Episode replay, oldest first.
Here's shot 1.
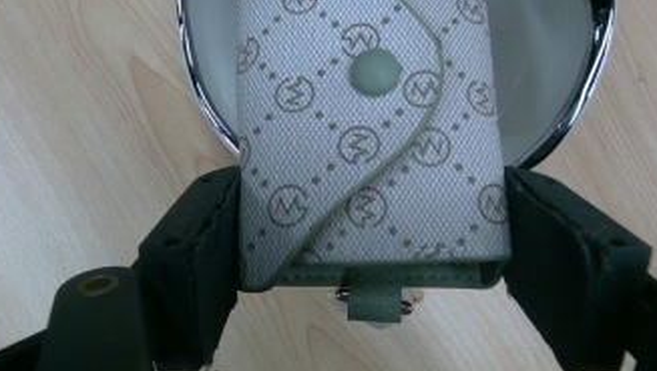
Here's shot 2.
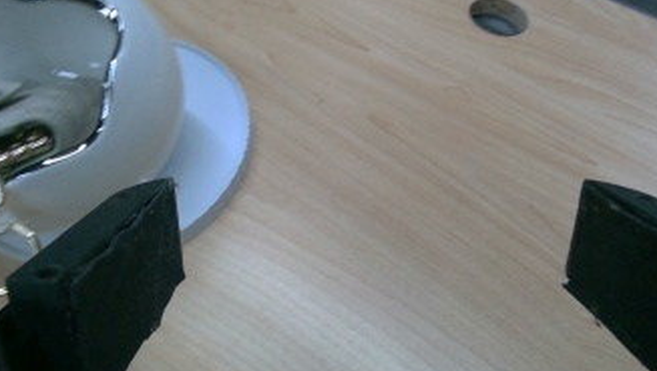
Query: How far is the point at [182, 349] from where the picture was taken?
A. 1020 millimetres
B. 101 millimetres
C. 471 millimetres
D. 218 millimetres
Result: D
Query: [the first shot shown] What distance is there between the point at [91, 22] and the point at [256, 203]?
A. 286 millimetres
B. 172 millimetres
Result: B
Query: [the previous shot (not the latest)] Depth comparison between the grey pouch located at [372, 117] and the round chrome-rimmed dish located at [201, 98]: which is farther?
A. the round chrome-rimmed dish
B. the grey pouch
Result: A
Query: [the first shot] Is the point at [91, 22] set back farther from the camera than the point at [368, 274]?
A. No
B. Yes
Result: B
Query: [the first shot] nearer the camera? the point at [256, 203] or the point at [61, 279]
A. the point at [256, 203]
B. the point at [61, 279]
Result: A
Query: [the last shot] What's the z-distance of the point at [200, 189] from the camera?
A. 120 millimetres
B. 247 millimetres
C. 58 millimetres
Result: B
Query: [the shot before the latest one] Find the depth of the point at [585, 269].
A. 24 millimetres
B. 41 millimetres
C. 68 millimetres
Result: C
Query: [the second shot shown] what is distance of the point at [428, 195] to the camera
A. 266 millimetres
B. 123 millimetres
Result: A
